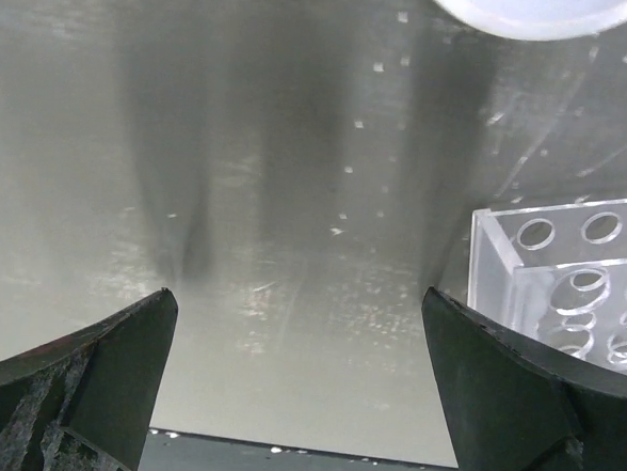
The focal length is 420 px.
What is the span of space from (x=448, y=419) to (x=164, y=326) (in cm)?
9.4

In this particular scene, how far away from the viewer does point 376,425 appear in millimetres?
198

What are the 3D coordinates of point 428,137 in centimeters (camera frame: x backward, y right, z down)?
(-12.0, 3.3, -2.8)

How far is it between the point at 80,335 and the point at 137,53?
0.075 m

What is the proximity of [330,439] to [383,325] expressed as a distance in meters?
0.083

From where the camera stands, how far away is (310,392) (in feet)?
0.612

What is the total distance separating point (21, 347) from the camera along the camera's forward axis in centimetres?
18.2

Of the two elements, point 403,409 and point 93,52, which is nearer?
point 93,52

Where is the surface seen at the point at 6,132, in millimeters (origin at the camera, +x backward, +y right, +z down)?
(-127, -94, -32)

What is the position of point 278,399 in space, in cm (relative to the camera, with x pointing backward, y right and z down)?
(-19.1, -1.6, 7.6)

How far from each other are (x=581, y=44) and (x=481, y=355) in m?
0.081

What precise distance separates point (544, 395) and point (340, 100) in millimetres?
85

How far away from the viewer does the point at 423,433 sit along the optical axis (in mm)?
199

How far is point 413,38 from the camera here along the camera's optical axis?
0.107 metres

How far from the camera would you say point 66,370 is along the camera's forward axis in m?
0.081

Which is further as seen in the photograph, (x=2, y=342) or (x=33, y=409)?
(x=2, y=342)

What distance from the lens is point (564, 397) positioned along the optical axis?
0.230ft

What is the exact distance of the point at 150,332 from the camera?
12.4 centimetres

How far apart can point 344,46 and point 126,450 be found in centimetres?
12.0

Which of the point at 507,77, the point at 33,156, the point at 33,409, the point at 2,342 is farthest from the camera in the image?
the point at 2,342

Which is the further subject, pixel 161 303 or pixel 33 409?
pixel 161 303

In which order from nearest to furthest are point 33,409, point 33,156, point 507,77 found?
point 33,409, point 507,77, point 33,156

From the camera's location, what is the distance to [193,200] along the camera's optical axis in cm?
13.6
